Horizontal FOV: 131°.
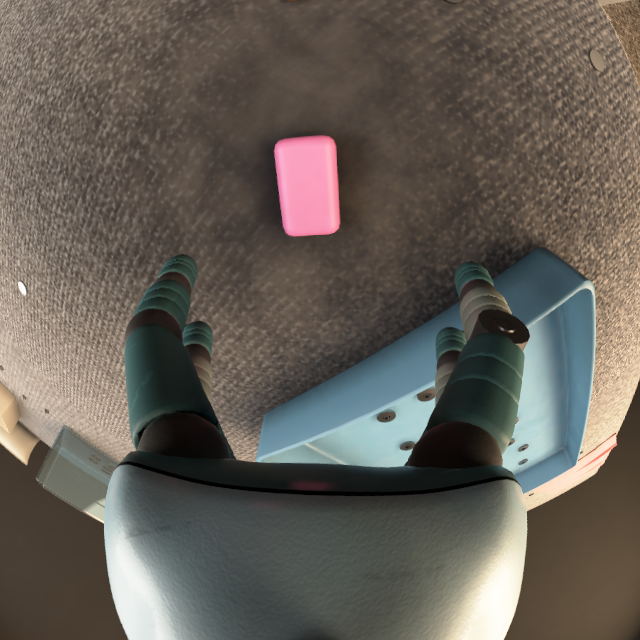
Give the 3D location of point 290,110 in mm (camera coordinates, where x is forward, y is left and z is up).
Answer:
(151, 20, 142)

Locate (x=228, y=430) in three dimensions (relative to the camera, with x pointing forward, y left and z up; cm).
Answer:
(37.6, 13.6, -16.4)

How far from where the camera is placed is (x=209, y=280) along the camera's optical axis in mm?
232

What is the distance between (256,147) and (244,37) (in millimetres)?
89

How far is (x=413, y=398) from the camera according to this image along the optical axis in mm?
305

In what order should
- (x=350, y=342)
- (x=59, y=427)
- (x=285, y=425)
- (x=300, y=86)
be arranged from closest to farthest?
1. (x=300, y=86)
2. (x=350, y=342)
3. (x=285, y=425)
4. (x=59, y=427)

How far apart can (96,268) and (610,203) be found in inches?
21.27

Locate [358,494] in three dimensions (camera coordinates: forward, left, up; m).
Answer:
(0.031, -0.005, -0.022)

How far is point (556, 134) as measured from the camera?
0.134 metres

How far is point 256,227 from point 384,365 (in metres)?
0.162

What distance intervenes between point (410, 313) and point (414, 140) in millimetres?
148

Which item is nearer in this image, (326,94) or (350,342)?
(326,94)

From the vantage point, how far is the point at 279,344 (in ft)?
0.892

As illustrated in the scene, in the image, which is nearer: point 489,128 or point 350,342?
point 489,128

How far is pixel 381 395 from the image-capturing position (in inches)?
8.88

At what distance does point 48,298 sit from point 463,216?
19.00 inches

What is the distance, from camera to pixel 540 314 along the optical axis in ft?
0.520

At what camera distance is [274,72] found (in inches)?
5.27

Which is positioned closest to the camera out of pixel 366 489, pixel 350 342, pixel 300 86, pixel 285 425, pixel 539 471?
pixel 366 489

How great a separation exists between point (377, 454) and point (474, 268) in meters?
0.366

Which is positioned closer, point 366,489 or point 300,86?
point 366,489

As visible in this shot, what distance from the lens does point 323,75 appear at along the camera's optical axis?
5.33 inches

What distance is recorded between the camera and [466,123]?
0.146 meters
